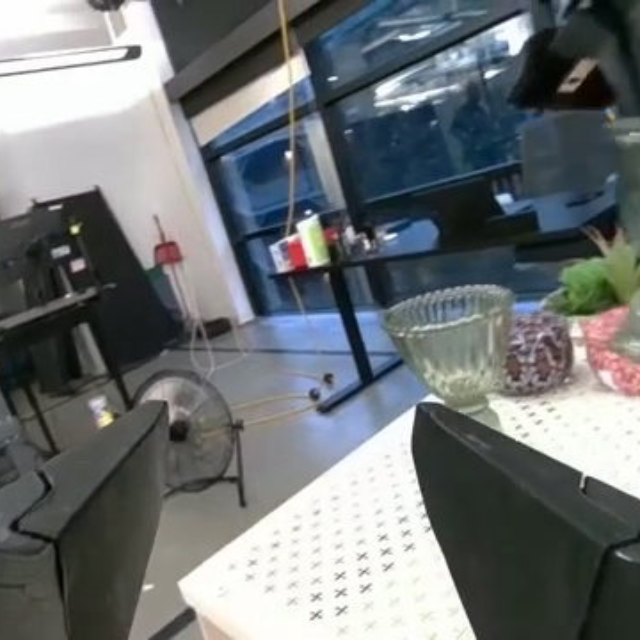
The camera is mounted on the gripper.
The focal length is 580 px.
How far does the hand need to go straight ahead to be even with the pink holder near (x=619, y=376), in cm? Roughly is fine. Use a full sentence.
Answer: Moving straight along its axis, the tool tip reaches the level of the pink holder near (x=619, y=376) after 20 cm.
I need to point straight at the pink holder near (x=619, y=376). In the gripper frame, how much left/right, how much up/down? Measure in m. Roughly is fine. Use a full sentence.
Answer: The alignment correction needed for the pink holder near (x=619, y=376) in the gripper frame is 0.21 m right and 0.08 m down.
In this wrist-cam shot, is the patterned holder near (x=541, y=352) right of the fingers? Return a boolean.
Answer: true
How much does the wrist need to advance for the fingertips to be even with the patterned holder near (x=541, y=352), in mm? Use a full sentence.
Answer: The axial distance from the jaws to the patterned holder near (x=541, y=352) is 231 mm.
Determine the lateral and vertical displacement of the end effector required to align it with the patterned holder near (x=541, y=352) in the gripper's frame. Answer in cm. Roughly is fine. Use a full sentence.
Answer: To center the patterned holder near (x=541, y=352) on the tool axis, the gripper moves 18 cm right and 8 cm down.
